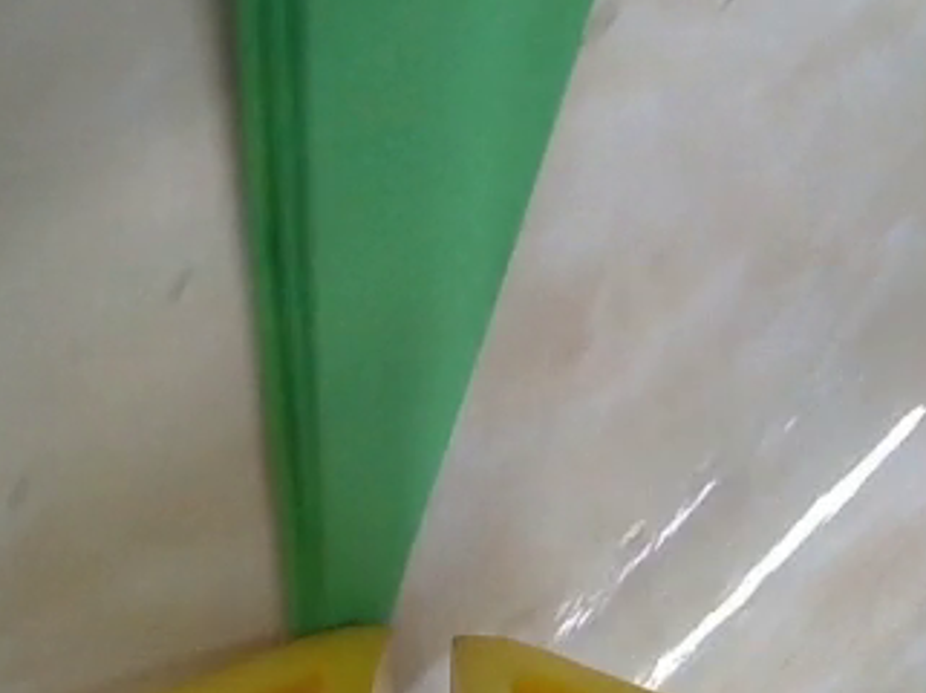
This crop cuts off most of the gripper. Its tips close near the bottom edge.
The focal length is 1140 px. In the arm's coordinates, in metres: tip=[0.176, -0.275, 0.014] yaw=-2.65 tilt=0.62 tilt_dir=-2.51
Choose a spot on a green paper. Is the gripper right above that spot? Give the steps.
Green paper: at (428, 7)
Going straight down, the gripper lands at: (398, 671)
Offset right in the picture ≈ 0.000 m
Offset up in the picture ≈ 0.055 m
Picture right, in the arm's axes = (cos(yaw), sin(yaw)) = (cos(-2.65), sin(-2.65)) = (-0.882, -0.472)
Picture up, in the arm's axes = (-sin(yaw), cos(yaw)) = (0.472, -0.882)
Move = offset right · picture right + offset up · picture up = 0.000 · (-0.882, -0.472) + 0.055 · (0.472, -0.882) = (0.026, -0.049) m
Goal = tip + move = (0.176, -0.275) + (0.026, -0.049) = (0.202, -0.324) m
Length of the move = √(0.026² + (-0.049)²) = 0.055 m
Lined up (within 0.02 m)? 0.055 ≥ 0.02, so no
